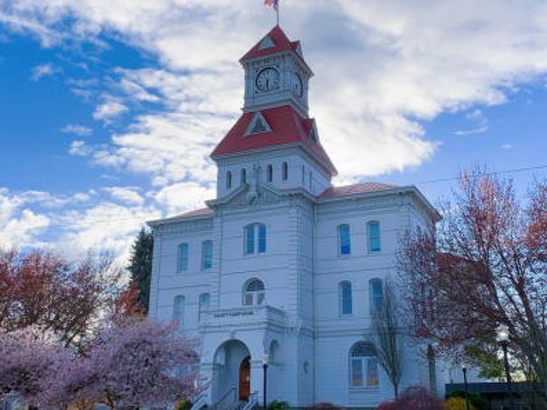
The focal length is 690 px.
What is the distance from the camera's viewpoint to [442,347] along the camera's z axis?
1322 inches

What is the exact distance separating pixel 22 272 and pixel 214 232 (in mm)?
13492

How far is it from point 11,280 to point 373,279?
936 inches

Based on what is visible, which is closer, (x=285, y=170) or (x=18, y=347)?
(x=18, y=347)

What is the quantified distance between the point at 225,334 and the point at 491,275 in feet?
51.6

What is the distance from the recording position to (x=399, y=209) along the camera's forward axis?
41.8 meters

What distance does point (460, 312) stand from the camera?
32.7 m

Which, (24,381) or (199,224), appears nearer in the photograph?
(24,381)

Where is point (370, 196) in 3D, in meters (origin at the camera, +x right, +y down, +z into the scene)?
(6.01, -0.51, 42.51)

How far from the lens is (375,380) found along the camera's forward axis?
40.0 meters

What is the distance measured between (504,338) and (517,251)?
1005 centimetres

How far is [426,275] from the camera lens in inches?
1374

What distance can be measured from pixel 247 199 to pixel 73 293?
1439 cm

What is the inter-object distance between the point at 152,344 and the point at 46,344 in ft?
33.5

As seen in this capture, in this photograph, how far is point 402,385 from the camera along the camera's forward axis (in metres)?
39.0

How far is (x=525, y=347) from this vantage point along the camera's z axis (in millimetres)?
29641

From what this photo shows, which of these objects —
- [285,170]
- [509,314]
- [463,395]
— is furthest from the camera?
[285,170]

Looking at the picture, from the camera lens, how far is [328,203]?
44068 millimetres

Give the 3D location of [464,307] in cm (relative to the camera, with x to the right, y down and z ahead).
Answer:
(910, 486, 3276)

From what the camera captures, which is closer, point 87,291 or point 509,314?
point 509,314

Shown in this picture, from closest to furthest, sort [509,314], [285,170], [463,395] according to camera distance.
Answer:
[509,314] < [463,395] < [285,170]

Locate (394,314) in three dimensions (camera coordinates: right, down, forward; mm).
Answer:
(6860, 6180, 39242)

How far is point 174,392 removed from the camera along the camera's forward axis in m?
28.0
